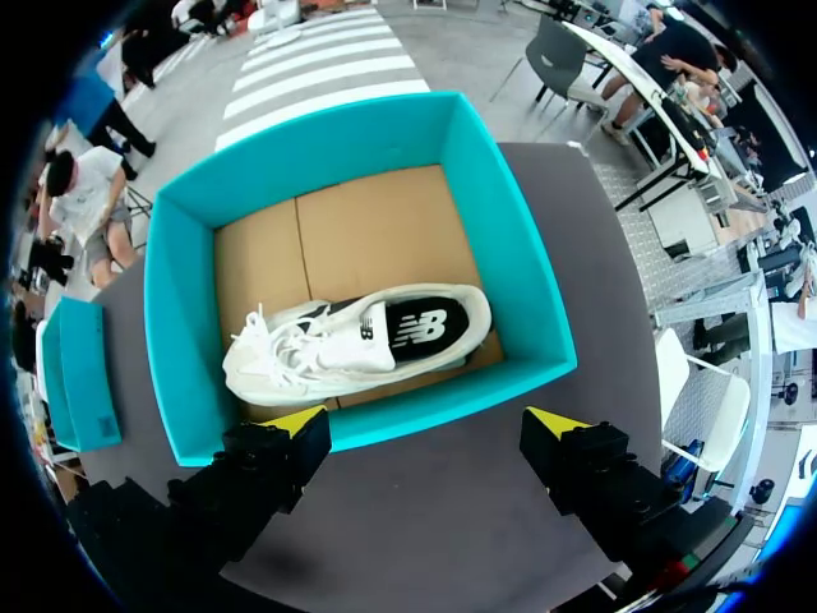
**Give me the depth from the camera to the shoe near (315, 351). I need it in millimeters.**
Roughly 212 millimeters from the viewpoint.

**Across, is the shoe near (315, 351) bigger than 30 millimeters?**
Yes

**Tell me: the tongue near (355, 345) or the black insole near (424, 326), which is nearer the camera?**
The tongue is closer.

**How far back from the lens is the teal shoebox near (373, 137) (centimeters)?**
That's 25.6 centimeters.

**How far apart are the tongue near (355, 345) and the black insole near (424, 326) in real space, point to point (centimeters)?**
I get 8.8 centimeters.

